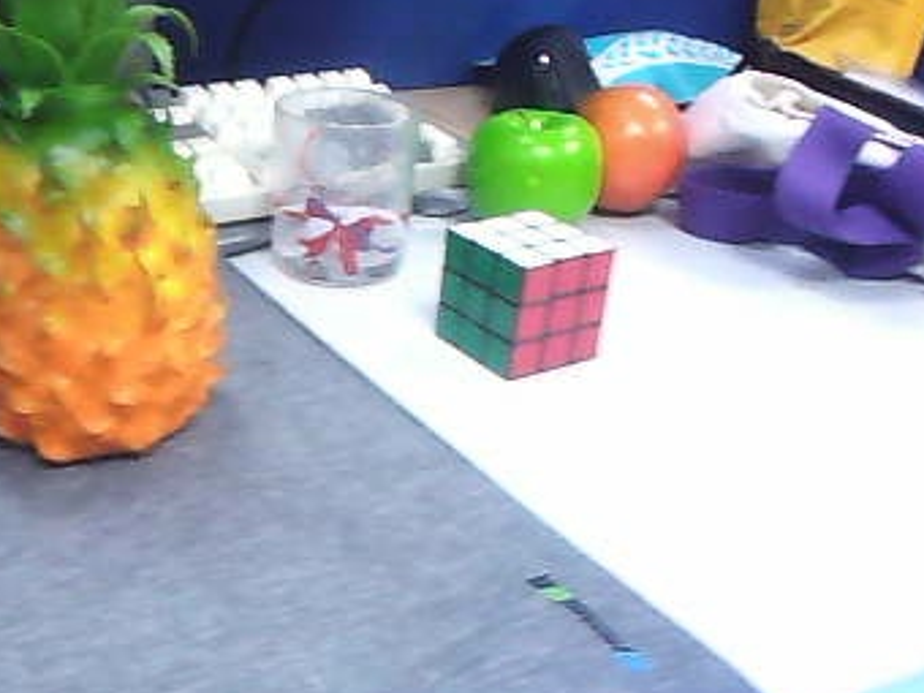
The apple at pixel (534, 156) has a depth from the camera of 69.1 cm.
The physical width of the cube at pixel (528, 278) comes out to 7.6 cm.
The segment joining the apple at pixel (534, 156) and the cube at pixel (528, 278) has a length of 17.0 cm.
